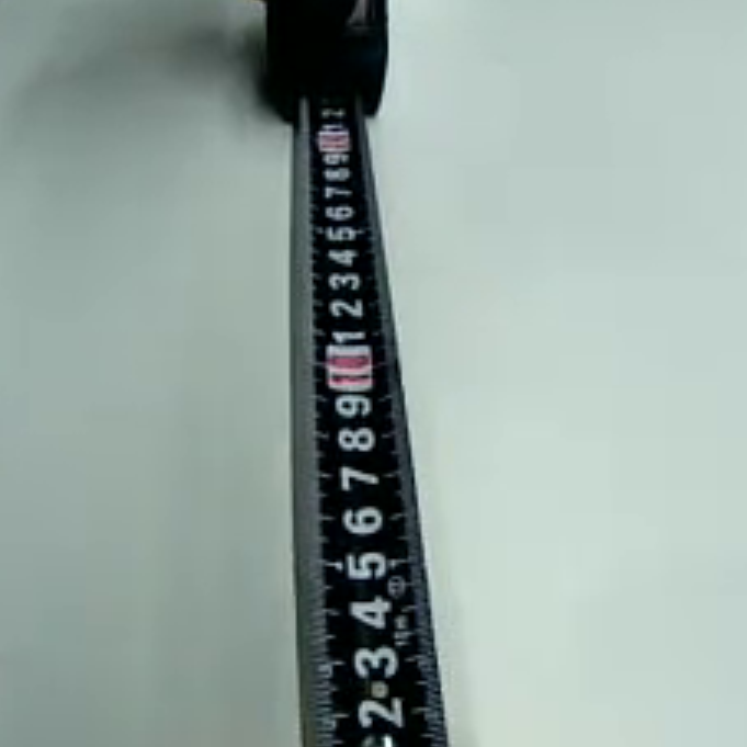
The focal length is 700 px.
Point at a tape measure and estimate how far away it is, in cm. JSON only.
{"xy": [366, 636], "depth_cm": 12.8}
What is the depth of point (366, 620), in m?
0.13
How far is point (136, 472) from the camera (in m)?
0.17
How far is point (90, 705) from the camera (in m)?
0.14
